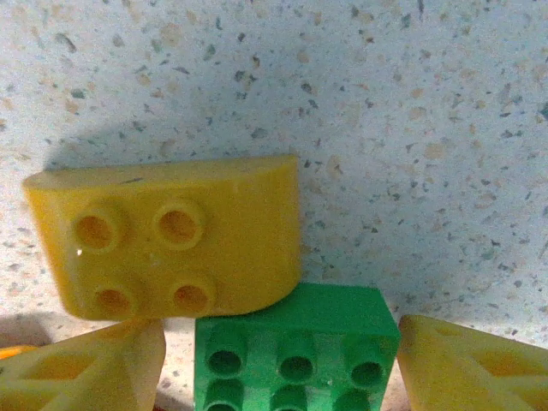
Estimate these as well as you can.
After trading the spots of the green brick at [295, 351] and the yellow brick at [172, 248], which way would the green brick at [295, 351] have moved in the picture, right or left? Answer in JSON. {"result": "left"}
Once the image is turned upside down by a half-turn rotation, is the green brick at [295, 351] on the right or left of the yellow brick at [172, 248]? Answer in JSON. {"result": "left"}
